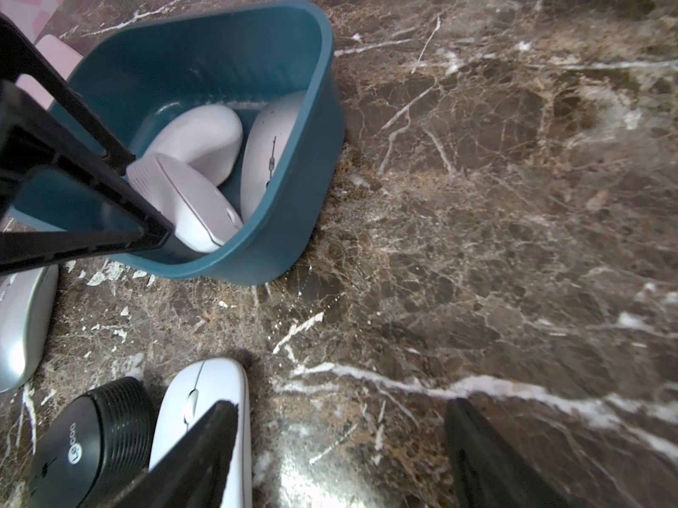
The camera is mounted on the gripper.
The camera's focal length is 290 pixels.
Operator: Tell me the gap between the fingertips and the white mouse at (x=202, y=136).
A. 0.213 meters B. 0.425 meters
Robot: A. 0.213 meters
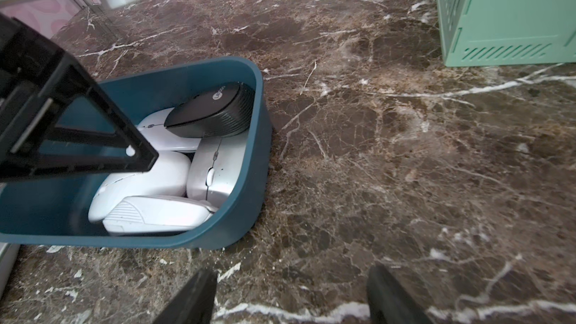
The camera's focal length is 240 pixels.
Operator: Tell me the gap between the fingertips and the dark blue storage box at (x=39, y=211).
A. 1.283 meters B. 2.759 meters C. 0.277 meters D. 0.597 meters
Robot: C. 0.277 meters
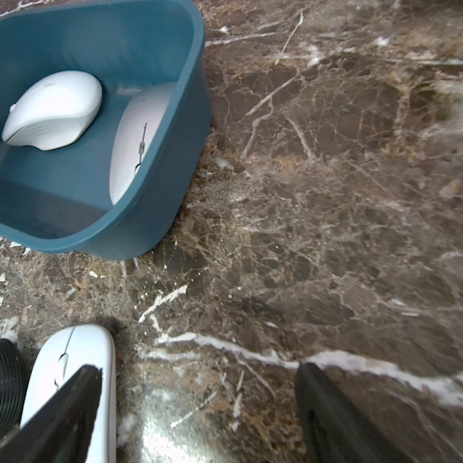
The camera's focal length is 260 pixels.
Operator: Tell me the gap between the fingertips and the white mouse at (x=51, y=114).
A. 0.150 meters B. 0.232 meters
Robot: B. 0.232 meters
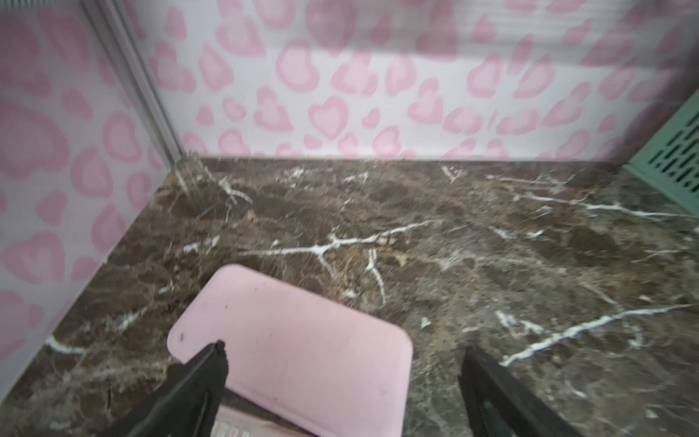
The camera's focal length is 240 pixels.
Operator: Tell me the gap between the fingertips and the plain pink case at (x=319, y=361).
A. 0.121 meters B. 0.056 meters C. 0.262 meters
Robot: A. 0.121 meters
